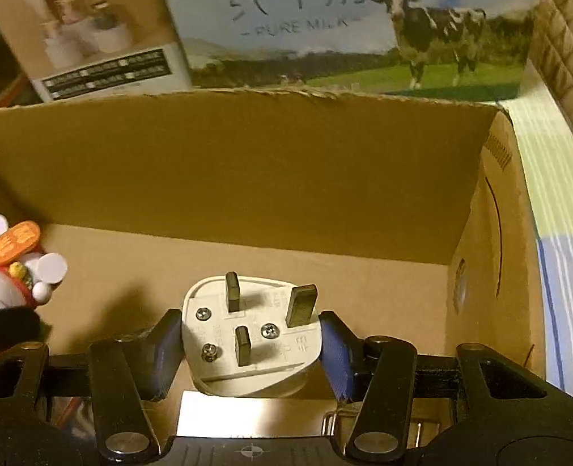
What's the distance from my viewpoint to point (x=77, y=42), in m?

approximately 0.258 m

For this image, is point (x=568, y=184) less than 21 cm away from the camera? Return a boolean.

false

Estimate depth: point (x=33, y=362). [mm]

approximately 74 mm

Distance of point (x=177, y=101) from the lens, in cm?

approximately 17.7 cm

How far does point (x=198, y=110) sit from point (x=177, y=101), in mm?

approximately 11 mm

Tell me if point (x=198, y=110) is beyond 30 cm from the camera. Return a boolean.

false

